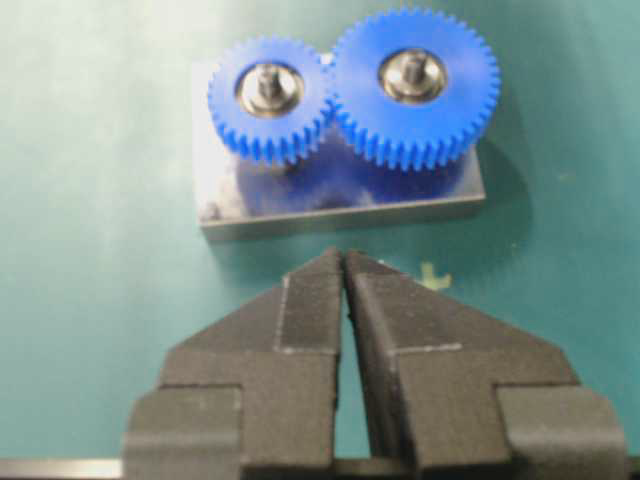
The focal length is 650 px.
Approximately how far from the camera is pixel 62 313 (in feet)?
1.124

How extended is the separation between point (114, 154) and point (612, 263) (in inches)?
11.13

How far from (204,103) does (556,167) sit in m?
0.199

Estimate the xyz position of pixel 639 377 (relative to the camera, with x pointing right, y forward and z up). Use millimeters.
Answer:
(160, 322, -63)

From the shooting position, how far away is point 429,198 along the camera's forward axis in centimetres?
33.4

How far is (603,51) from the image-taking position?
15.53 inches

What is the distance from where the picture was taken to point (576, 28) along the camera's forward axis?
401 mm

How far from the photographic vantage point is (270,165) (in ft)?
1.031

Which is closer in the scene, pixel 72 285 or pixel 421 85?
pixel 421 85

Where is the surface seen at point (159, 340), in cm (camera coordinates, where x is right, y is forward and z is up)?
(-8.1, 33.5, -4.7)

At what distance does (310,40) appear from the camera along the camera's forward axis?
15.60 inches

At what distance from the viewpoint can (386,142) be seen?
301mm

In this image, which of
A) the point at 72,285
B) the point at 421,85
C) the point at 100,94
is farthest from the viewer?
the point at 100,94

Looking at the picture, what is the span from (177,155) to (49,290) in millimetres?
102

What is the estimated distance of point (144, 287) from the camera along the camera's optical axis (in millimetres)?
346

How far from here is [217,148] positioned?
34.8 centimetres

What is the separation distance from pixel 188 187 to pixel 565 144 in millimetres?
216

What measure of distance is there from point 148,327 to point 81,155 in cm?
11.4

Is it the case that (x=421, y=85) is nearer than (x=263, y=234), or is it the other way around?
(x=421, y=85)

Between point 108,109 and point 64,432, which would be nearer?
point 64,432

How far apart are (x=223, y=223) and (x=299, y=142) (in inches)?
2.37

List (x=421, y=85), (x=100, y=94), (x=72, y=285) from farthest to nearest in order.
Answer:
(x=100, y=94)
(x=72, y=285)
(x=421, y=85)

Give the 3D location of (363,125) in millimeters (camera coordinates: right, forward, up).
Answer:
(22, 302, 58)
